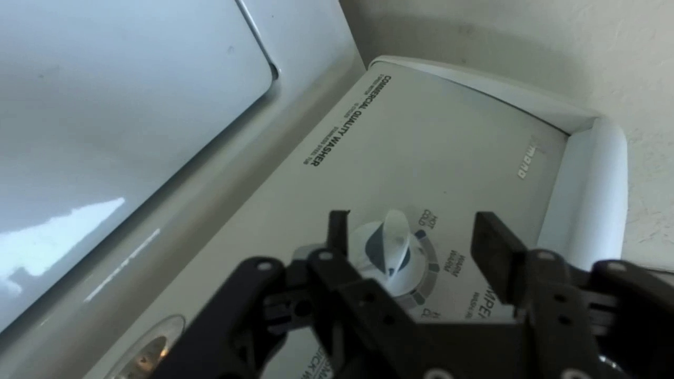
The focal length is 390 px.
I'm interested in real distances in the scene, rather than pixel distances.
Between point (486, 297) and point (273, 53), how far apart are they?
18.9 centimetres

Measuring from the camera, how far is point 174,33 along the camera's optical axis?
19.5 centimetres

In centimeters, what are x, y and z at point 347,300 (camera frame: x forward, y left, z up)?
(9.4, -0.2, -2.6)

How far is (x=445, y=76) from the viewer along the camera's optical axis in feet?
0.891

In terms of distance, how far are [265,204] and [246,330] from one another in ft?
0.395

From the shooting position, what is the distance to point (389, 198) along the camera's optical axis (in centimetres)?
21.0

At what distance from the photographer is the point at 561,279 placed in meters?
0.107

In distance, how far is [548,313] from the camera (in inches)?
3.52

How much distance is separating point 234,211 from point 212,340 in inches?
5.84

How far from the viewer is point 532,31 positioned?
0.976 ft

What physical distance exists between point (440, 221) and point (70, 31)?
189mm

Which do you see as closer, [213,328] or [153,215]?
[213,328]

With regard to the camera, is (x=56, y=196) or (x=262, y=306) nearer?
(x=262, y=306)

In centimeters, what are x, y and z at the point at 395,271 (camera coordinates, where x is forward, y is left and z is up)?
(16.3, -2.4, -3.4)

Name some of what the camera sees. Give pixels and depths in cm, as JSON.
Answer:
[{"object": "white washer control panel", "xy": [447, 131], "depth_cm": 24.4}]

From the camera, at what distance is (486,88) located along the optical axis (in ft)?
0.863

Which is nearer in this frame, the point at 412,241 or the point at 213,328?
the point at 213,328

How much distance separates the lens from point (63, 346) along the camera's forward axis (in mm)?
171
